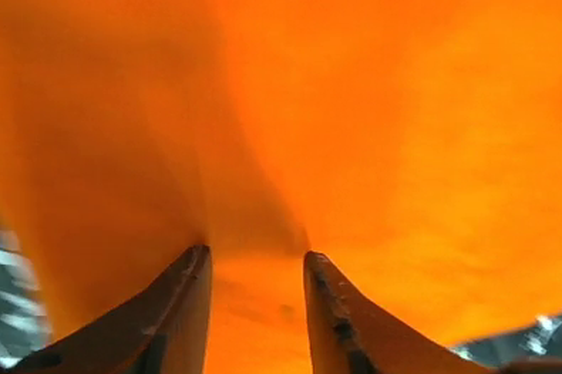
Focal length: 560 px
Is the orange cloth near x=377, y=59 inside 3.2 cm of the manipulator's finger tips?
No
